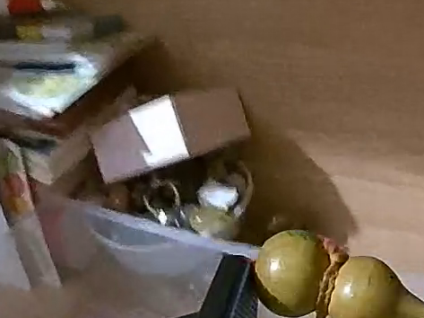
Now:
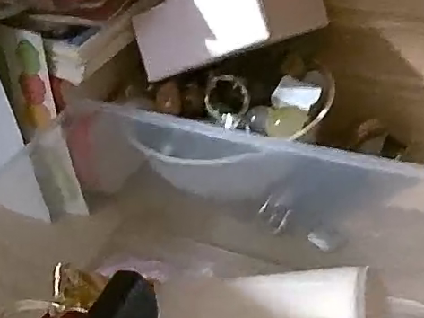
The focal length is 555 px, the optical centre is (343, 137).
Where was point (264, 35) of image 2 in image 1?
[185, 152]
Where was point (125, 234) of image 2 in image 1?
[88, 301]
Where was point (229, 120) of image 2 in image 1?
[162, 217]
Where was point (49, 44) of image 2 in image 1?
[25, 152]
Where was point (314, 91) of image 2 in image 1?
[231, 192]
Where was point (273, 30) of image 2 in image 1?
[191, 148]
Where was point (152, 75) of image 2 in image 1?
[106, 178]
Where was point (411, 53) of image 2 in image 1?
[319, 156]
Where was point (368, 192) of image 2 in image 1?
hidden
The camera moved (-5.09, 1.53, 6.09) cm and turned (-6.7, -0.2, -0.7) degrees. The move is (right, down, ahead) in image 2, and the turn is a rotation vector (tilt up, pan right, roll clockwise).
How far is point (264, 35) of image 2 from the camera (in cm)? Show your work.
In image 1: (185, 152)
Lens distortion: too large to triangulate
Depth by eye ≈ 22.9 cm
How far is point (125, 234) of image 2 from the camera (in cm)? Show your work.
In image 1: (88, 301)
Lens distortion: too large to triangulate
Depth by eye ≈ 26.9 cm
